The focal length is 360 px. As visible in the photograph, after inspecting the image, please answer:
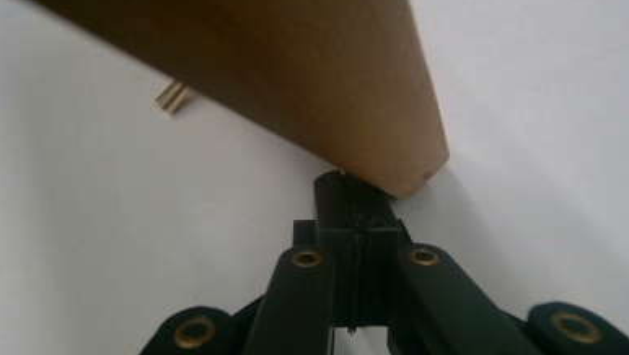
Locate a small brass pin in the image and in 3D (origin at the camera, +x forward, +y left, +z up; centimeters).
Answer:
(175, 96), at (14.2, 5.6, 3.3)

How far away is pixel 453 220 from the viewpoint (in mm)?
117

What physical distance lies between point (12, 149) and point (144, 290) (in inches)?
3.35

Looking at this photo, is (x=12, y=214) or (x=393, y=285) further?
(x=12, y=214)

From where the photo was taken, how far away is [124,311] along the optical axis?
11.0 centimetres

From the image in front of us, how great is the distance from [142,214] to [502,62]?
150 mm

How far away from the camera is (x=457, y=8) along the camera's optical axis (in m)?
0.157

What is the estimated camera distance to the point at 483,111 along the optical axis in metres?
0.134

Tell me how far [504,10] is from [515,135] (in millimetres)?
65

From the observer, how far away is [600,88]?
135 millimetres

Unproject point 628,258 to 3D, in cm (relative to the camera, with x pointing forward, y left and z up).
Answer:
(10.9, -9.6, -2.5)

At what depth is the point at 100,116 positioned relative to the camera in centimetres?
14.2

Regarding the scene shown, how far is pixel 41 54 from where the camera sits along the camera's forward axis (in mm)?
159

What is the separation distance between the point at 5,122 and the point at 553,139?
21.5cm

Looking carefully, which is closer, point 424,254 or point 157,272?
point 424,254

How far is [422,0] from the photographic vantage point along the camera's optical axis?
0.160m

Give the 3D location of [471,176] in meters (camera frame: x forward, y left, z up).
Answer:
(0.123, -0.055, 0.000)

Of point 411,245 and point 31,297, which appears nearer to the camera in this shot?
point 411,245
